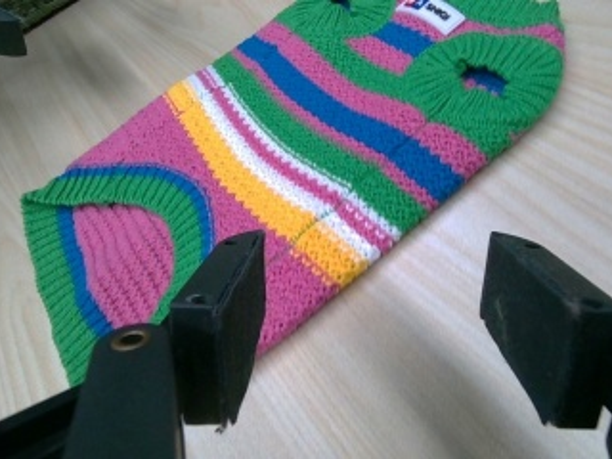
How far from the camera would you say the point at (x=213, y=100) is? Measure in cm. A rough figure will do. Tell me briefly.
About 23 centimeters from the camera.

Where in the image do you see the sweater, and how far from the camera (in cm)? Don't guess: give 'absent' if it isn't shown.
(x=312, y=144), 19 centimeters

